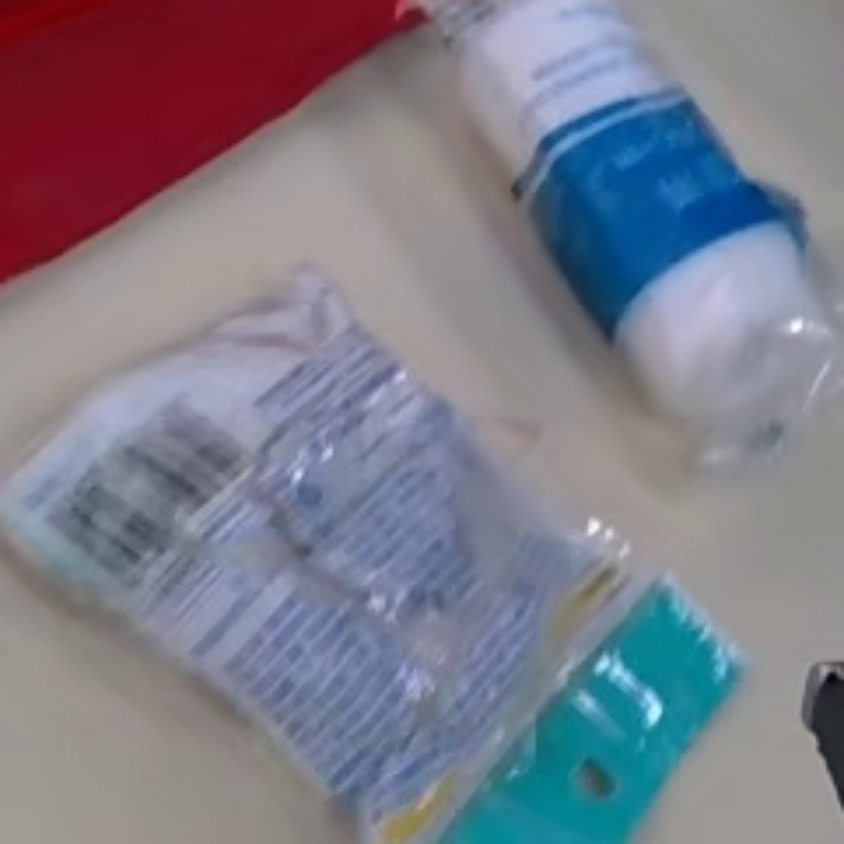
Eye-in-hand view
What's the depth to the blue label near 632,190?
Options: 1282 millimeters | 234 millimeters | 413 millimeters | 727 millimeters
234 millimeters
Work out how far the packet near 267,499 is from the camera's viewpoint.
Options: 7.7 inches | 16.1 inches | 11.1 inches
7.7 inches
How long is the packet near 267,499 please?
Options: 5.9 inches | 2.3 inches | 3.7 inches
3.7 inches
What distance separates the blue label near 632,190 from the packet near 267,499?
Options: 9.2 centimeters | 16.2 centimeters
9.2 centimeters
